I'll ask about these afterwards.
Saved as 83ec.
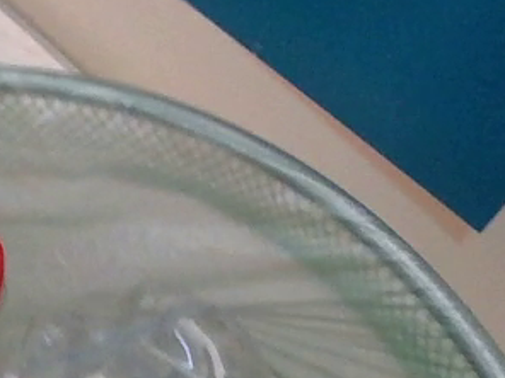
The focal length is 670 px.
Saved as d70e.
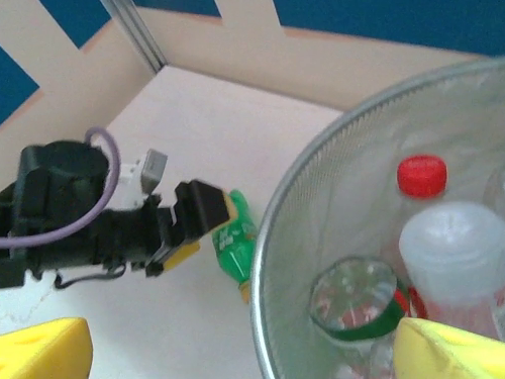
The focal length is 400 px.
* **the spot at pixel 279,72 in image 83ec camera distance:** 40.5 cm
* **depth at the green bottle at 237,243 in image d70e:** 48.3 cm
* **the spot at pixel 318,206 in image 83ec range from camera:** 16.8 cm
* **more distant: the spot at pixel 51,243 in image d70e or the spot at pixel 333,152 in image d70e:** the spot at pixel 51,243 in image d70e
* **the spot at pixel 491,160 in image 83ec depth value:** 33.5 cm
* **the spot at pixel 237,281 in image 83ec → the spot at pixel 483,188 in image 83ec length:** 20.0 cm
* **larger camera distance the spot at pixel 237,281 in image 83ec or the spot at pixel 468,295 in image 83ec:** the spot at pixel 468,295 in image 83ec
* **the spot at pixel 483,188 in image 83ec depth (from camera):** 34.8 cm
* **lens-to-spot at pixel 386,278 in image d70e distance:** 24.2 cm
